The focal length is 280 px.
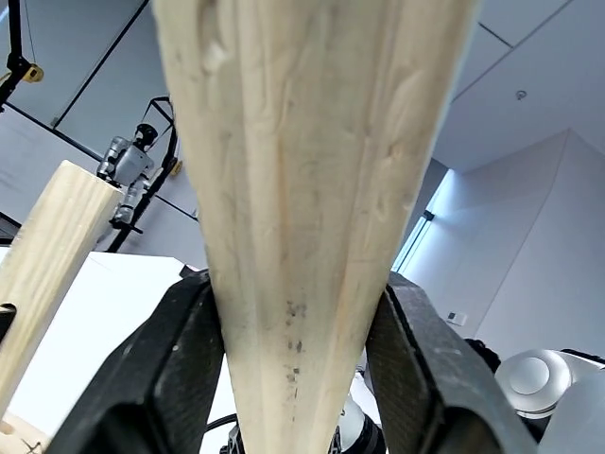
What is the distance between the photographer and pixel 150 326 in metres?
0.062

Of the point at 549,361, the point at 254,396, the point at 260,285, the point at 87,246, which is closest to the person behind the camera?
the point at 260,285

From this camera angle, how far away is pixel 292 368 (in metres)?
0.080

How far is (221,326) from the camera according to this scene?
80 mm

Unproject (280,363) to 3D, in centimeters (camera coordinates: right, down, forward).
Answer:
(-0.6, 3.2, 7.8)

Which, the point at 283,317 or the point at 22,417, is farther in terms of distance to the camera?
the point at 22,417

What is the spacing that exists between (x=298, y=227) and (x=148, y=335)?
0.039 m

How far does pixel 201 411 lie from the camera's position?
0.069 meters

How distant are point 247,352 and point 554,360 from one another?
308mm

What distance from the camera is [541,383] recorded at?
0.248m

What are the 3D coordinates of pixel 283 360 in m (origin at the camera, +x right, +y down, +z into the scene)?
(-0.005, 0.031, 0.077)

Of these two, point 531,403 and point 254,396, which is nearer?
point 254,396

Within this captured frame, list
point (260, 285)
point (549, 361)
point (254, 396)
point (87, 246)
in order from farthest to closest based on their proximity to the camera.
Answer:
point (549, 361)
point (87, 246)
point (254, 396)
point (260, 285)

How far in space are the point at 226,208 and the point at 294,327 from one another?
0.109 feet

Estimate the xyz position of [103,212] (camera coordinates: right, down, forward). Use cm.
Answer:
(-13.2, -2.3, 19.0)

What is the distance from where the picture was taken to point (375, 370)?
3.11 inches

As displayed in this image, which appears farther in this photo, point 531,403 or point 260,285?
point 531,403

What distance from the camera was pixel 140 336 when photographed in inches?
2.37

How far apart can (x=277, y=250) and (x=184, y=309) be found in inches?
1.09

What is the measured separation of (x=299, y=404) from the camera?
9.0cm

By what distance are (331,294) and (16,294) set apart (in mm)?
211

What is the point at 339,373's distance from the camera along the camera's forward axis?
0.085m
